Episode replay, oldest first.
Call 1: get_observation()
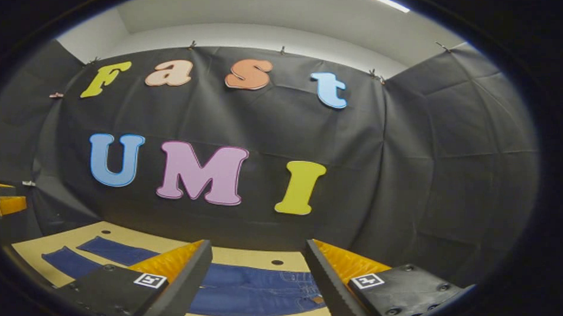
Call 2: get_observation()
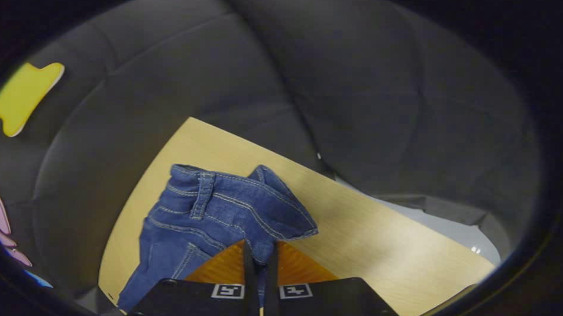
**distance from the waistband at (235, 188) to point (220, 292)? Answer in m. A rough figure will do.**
0.12 metres

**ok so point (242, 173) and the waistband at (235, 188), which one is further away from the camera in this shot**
point (242, 173)

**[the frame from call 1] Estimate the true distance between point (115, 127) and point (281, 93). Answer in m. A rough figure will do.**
0.79 metres

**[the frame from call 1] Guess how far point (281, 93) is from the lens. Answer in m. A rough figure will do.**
0.74 metres

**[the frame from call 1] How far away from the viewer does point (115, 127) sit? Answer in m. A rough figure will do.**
0.53 metres

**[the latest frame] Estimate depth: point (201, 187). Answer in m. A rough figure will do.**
0.17 metres

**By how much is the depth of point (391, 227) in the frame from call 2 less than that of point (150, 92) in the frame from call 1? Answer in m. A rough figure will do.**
0.49 metres

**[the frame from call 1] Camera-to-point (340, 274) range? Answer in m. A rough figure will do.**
0.08 metres

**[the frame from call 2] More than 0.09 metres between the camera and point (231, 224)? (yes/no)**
yes

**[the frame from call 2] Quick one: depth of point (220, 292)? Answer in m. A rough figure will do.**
0.05 metres

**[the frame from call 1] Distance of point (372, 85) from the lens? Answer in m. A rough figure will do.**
0.84 metres

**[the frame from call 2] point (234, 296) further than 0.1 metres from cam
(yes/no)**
no

